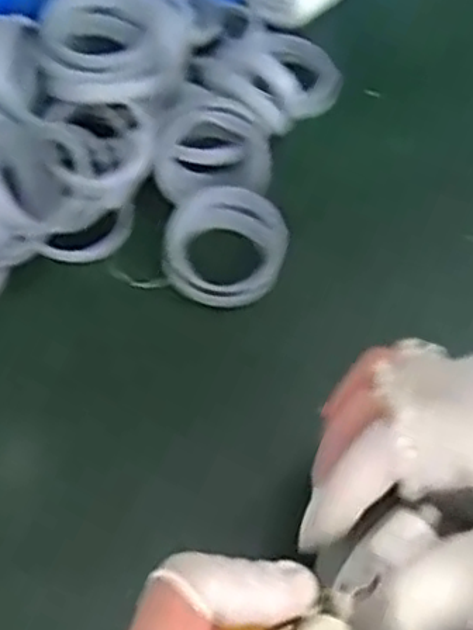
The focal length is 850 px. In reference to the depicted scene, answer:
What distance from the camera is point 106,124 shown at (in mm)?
458

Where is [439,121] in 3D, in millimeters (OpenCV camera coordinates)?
(133, -127, 561)

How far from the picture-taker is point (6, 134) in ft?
1.37

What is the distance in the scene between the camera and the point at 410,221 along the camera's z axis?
0.56 meters

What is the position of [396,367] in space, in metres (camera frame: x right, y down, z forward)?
(0.058, 0.019, 0.317)

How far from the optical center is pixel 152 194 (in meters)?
0.47

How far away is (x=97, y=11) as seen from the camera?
0.46 meters

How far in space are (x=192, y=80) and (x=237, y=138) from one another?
0.204ft

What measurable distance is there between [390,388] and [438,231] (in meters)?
0.27

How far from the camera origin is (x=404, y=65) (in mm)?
573

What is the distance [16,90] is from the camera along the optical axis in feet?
1.41

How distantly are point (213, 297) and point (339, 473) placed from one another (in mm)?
157

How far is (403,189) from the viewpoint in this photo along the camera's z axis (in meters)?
0.55

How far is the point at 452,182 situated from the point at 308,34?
133mm

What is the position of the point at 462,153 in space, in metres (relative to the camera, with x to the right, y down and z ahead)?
(0.146, -0.105, 0.559)

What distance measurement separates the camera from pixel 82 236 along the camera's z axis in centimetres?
45.4
